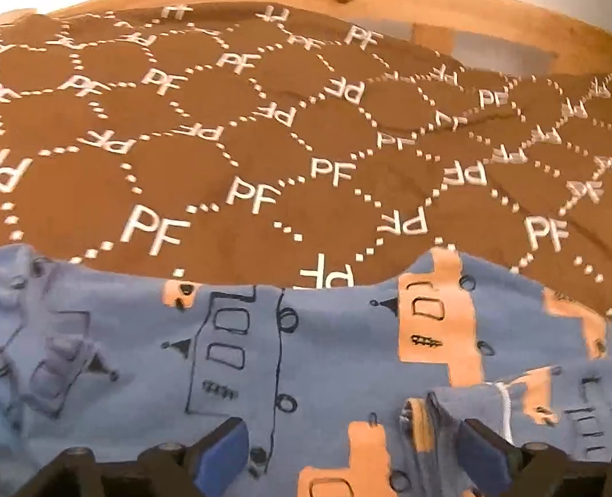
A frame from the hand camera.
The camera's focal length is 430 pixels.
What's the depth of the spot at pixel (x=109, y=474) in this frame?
Approximately 7.5 centimeters
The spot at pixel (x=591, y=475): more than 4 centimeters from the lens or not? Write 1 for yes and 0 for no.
1
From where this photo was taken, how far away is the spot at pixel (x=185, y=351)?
Approximately 17.0 centimeters
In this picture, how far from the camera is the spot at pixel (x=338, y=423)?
Approximately 16.5 centimeters
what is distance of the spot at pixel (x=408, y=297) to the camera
Approximately 19.9 centimeters
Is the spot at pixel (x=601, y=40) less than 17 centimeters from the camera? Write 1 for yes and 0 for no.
0
